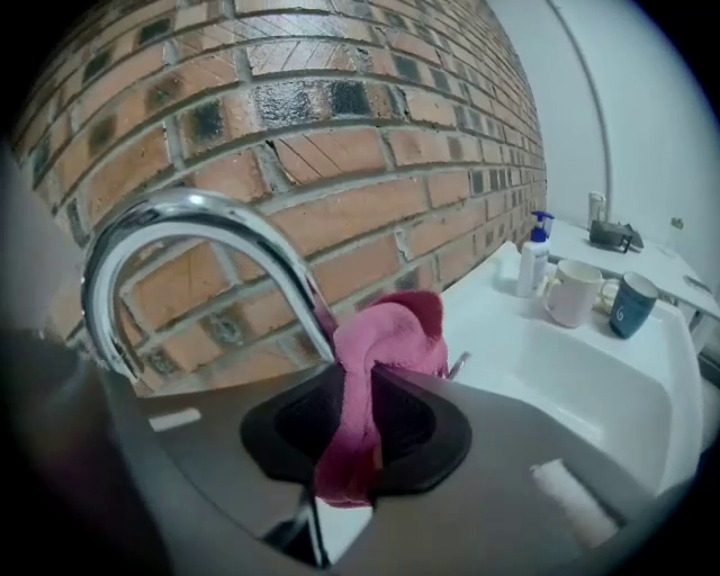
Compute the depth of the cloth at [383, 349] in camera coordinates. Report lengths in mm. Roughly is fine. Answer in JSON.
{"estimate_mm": 102}
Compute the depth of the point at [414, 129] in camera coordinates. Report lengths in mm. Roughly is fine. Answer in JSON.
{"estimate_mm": 166}
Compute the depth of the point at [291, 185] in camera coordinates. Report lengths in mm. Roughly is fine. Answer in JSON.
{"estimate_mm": 132}
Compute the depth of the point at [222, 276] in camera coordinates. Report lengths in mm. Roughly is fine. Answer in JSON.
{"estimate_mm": 127}
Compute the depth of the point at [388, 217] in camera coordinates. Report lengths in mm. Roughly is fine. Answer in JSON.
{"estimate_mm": 190}
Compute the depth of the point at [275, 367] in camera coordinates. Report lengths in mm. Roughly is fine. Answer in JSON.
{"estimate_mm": 179}
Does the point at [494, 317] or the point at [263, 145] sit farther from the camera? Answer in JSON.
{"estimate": "point at [494, 317]"}
